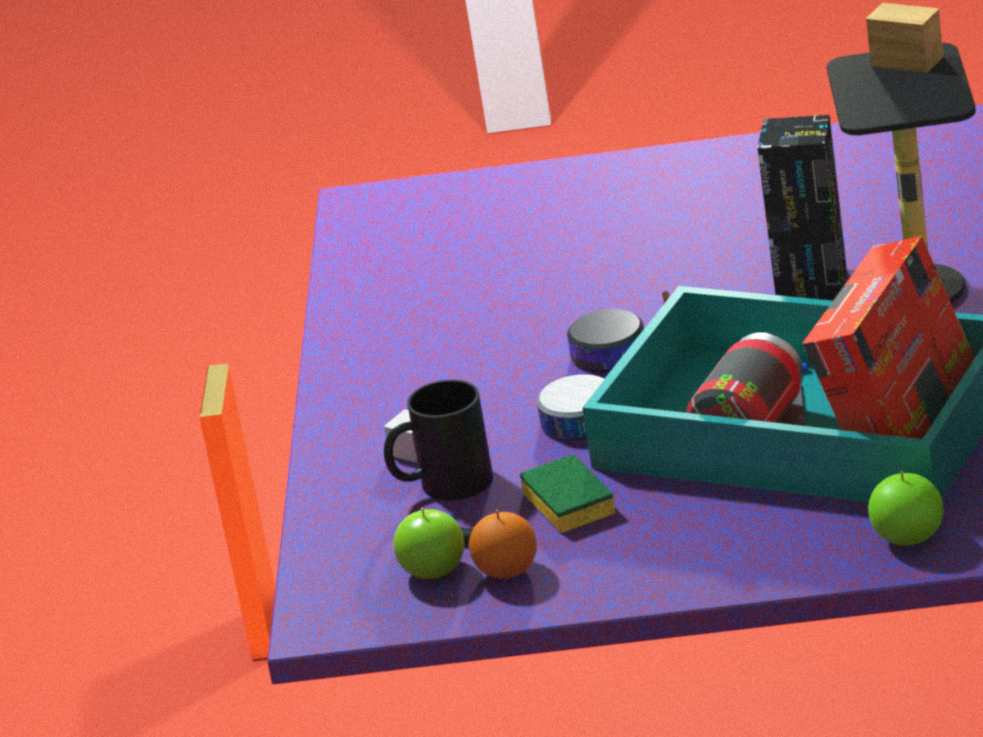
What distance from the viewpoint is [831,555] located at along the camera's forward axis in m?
3.549

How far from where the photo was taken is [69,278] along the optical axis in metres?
6.268

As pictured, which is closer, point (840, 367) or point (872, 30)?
point (840, 367)

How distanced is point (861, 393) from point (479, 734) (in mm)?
1439

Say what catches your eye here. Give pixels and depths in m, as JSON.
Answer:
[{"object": "can", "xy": [566, 406], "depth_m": 3.808}, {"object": "mug", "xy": [445, 440], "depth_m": 3.708}]

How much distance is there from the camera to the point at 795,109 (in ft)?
21.083

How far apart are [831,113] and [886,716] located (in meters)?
1.845

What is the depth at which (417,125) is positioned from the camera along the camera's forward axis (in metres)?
6.597

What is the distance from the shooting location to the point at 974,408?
3.671 metres

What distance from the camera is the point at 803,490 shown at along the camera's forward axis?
11.985 feet

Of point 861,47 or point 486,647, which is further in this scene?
point 861,47

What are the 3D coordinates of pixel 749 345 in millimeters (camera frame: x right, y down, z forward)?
(269, -24, 3743)

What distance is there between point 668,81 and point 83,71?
120.6 centimetres

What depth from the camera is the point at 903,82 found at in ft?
12.681

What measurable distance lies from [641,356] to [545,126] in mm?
2729

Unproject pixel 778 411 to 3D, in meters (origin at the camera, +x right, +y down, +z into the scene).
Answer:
(0.296, 0.044, 3.707)

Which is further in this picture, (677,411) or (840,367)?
(677,411)

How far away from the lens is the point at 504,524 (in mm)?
3571
